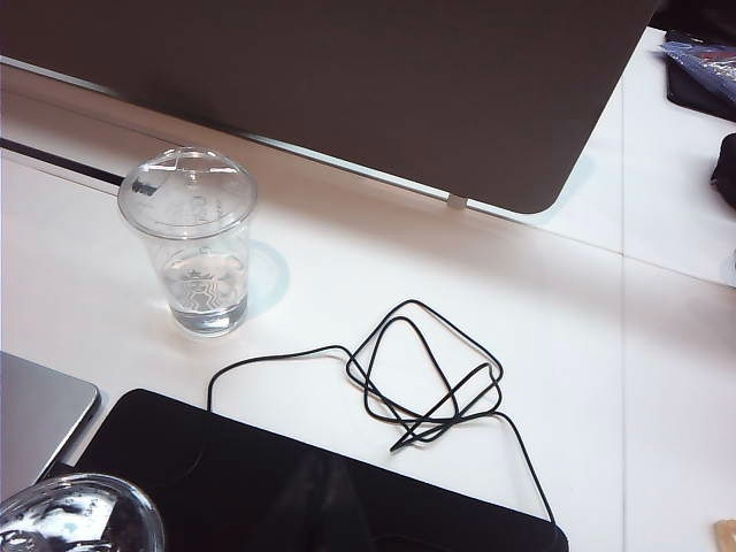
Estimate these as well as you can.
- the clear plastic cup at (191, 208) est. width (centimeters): 8.7
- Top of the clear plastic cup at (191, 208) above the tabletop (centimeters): 15.1
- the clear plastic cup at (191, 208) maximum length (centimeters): 15.1
